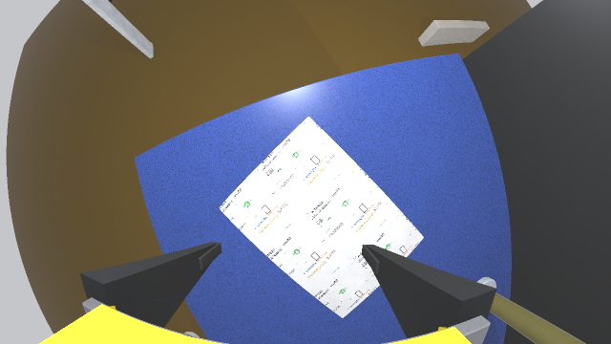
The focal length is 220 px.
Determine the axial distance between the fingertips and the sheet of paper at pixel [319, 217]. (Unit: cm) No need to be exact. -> 20
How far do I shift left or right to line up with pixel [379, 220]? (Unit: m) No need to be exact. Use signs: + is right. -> +0.14
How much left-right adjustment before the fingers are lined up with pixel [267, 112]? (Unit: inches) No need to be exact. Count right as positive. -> -2
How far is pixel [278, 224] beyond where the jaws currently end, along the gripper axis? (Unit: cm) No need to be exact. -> 19
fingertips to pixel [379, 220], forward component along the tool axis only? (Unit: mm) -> 200
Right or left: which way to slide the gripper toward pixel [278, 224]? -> left
